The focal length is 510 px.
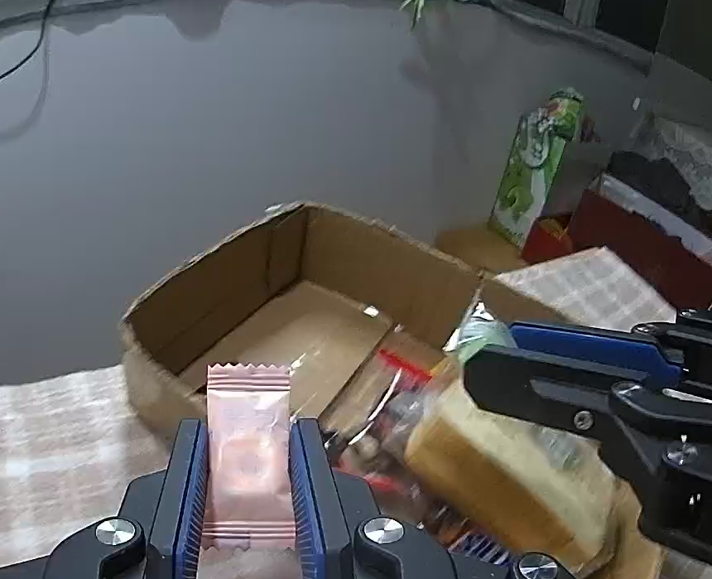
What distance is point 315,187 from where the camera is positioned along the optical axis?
0.743 metres

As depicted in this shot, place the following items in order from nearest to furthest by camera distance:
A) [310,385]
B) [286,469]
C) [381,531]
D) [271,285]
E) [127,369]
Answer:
1. [381,531]
2. [286,469]
3. [127,369]
4. [310,385]
5. [271,285]

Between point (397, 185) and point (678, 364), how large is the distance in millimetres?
747

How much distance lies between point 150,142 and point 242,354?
40.3 centimetres

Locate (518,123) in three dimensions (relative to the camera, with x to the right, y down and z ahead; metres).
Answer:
(0.318, -0.309, 0.897)

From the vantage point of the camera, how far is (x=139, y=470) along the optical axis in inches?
8.39

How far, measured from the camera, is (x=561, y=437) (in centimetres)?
22.5

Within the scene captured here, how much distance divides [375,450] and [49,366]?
647 millimetres

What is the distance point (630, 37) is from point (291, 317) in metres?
2.287

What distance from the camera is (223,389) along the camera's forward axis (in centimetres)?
12.5

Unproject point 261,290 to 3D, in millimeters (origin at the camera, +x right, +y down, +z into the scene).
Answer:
(-59, 0, 312)

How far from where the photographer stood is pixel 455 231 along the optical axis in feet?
3.232

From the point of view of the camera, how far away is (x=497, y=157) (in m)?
0.923

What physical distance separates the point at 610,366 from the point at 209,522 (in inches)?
4.13

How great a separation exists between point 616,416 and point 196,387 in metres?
0.208

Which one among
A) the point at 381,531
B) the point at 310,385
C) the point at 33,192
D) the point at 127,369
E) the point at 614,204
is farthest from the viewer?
the point at 614,204

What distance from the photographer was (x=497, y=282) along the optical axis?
0.949 feet

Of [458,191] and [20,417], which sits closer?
[20,417]

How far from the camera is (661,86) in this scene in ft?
3.243

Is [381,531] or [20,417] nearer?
[381,531]

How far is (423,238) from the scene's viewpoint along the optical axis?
94.2cm

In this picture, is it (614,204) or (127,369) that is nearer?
(127,369)

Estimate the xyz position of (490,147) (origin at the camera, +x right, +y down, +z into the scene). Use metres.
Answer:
(0.256, -0.258, 0.899)
